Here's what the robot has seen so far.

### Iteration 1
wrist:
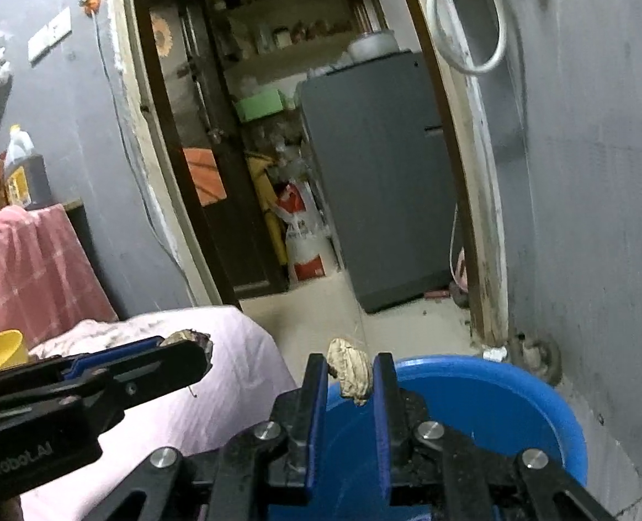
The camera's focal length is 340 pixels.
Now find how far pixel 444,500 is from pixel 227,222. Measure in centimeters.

162.7 cm.

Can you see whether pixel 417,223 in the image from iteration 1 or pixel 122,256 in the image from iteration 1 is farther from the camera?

Pixel 417,223 in the image from iteration 1.


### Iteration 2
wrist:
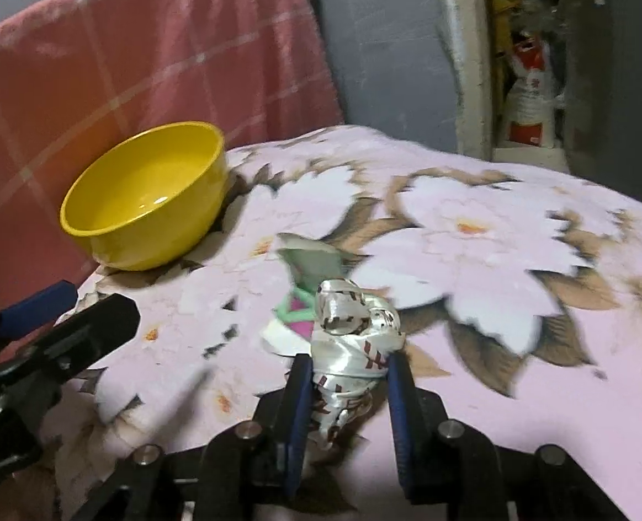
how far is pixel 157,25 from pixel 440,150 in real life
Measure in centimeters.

50.8 cm.


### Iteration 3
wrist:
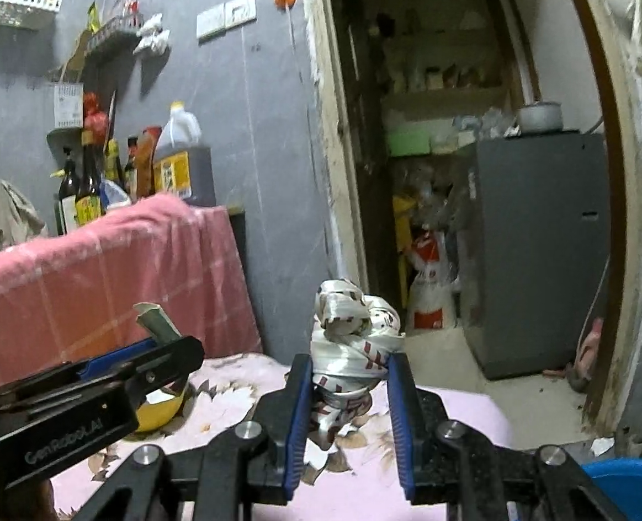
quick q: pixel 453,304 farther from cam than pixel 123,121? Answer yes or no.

Yes.

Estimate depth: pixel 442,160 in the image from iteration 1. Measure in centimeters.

104.6 cm.


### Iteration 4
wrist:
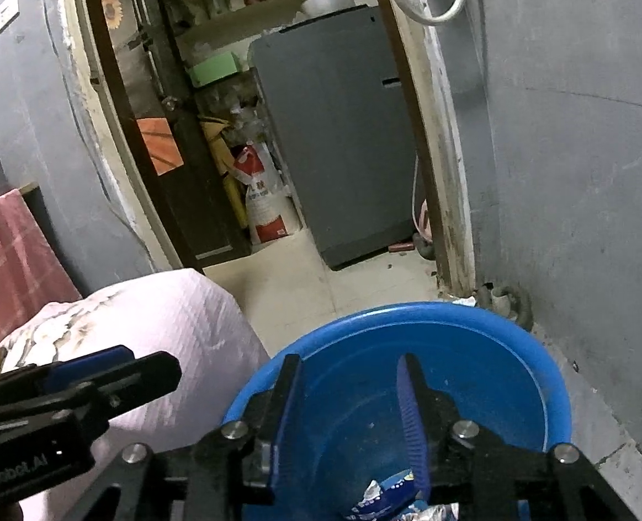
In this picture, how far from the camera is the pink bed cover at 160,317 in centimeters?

27.9 cm.

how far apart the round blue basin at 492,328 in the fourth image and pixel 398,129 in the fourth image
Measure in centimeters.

93.1 cm.

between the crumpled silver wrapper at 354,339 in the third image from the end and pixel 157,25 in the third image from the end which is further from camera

Pixel 157,25 in the third image from the end.

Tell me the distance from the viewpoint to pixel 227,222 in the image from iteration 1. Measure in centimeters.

159.0 cm.

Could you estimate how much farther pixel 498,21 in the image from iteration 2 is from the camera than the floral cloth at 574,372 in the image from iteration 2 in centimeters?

85.0 cm.

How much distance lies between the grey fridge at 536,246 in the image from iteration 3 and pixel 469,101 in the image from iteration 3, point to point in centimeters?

120.1 cm.

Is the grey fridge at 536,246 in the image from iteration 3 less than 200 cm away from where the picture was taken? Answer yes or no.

Yes.

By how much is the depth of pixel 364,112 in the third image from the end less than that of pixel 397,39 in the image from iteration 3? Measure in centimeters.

110.5 cm.

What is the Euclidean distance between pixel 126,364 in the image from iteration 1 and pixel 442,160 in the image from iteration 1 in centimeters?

111.4 cm.

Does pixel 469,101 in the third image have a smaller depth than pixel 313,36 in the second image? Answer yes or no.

No.

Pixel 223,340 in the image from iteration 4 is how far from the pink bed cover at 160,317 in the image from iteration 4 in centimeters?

6.7 cm.

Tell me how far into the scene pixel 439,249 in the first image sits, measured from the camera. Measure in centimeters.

114.8 cm.

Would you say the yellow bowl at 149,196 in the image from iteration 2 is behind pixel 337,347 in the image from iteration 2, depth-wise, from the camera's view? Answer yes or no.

Yes.

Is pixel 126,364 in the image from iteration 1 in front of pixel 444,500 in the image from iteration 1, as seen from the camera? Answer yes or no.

No.

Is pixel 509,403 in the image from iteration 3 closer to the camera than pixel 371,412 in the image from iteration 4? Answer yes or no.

No.

